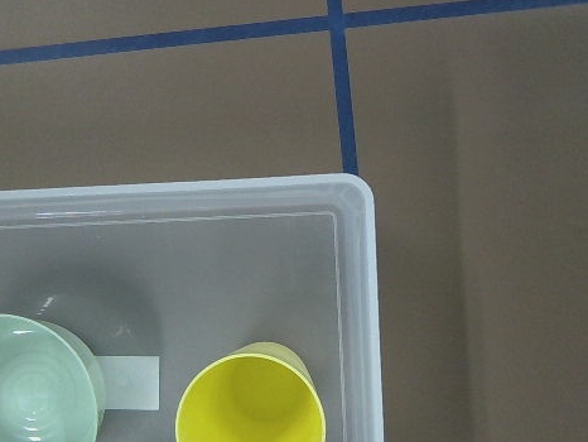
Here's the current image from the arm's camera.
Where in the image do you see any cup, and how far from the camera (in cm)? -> (250,426), 36.8 centimetres
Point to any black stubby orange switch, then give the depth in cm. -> I can't tell, because I don't see any black stubby orange switch.
